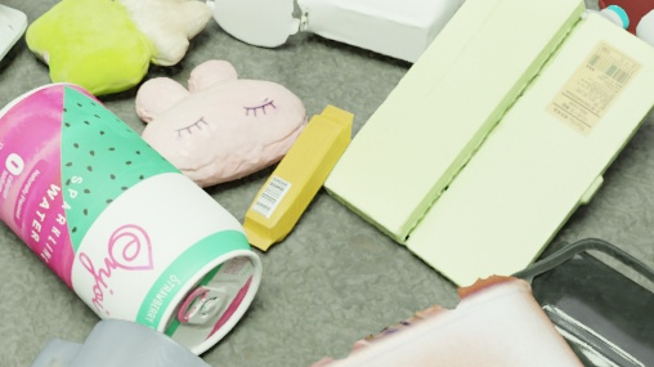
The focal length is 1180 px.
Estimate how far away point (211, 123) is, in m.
0.711
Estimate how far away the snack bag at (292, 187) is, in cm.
70.8
